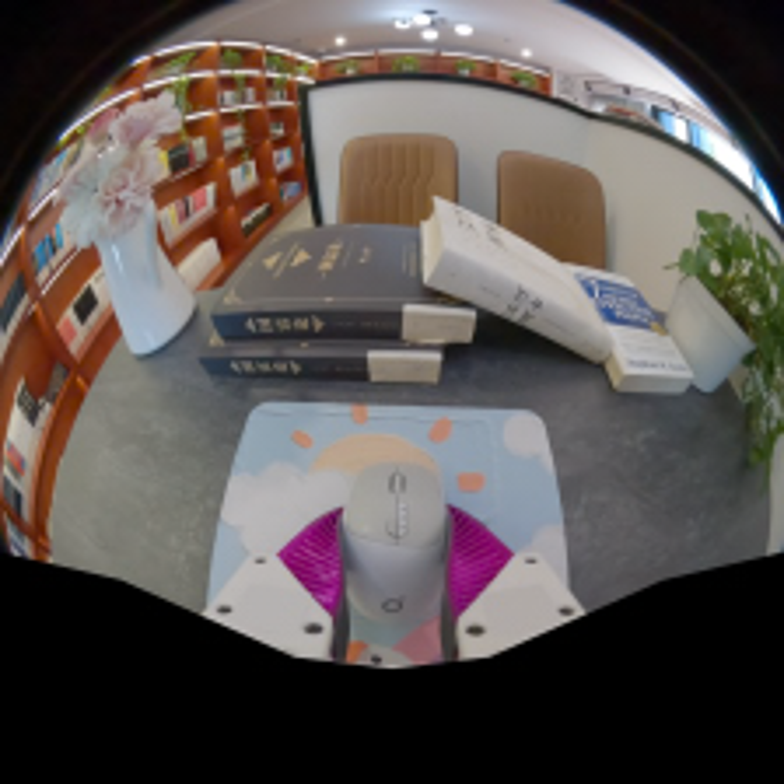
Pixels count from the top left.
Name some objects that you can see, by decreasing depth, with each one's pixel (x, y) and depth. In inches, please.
brown chair: [390, 176], 34.3 in
brown chair: [551, 204], 26.7 in
thick dark gray book: [243, 358], 10.2 in
thick dark gray book: [358, 281], 10.1 in
white book: [645, 358], 9.5 in
light blue mouse pad: [295, 463], 8.7 in
white book: [470, 257], 8.2 in

